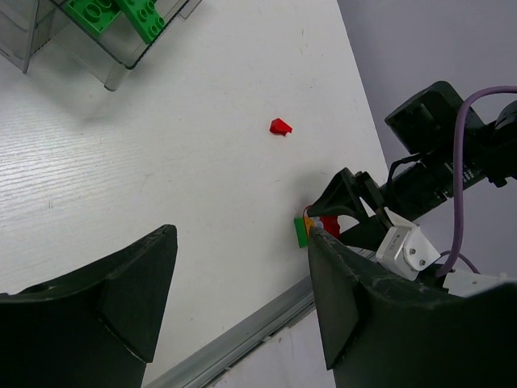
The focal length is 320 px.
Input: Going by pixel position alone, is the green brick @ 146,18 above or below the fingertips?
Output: The green brick @ 146,18 appears above the fingertips in the image.
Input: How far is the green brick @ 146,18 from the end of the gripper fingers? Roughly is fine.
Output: The gap between the jaw tips and the green brick @ 146,18 is about 0.26m.
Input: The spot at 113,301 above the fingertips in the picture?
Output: No.
